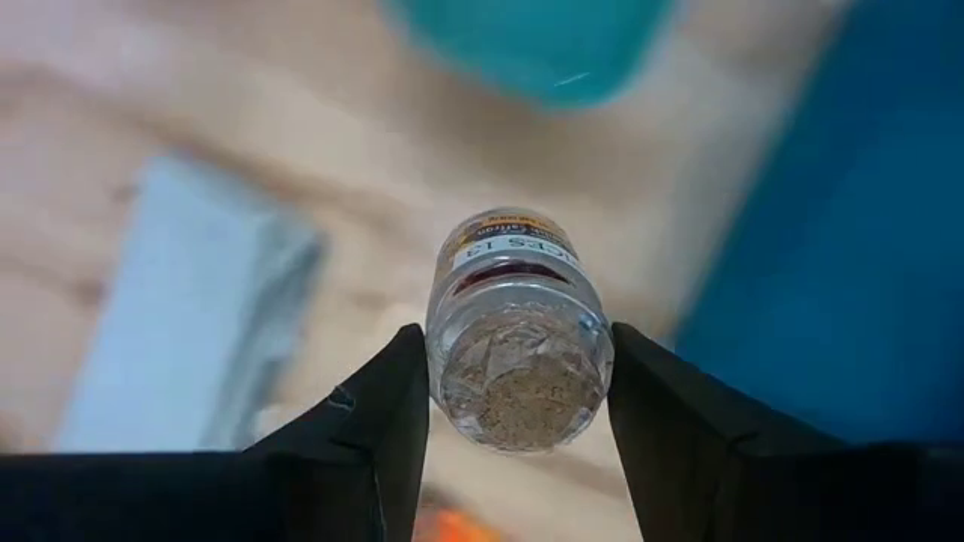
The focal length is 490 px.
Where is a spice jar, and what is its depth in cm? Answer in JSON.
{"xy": [520, 328], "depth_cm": 9.2}
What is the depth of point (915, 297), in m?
0.25
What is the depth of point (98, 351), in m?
0.27
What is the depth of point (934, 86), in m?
0.23
